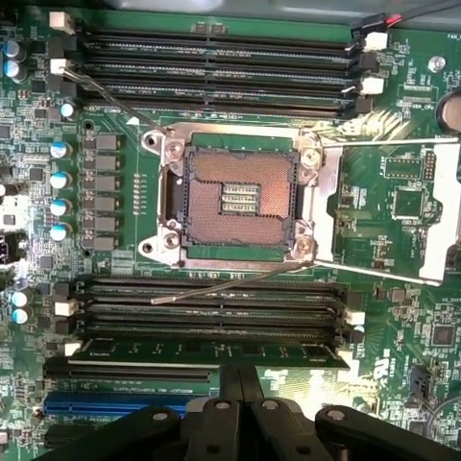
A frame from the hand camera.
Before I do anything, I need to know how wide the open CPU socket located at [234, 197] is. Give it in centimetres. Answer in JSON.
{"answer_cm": 8.6}

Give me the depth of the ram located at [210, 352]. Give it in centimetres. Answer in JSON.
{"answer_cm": 19.1}

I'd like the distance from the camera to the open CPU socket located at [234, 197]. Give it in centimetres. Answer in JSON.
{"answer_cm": 20.0}

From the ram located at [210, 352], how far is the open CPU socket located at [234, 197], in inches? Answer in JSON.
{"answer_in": 3.2}

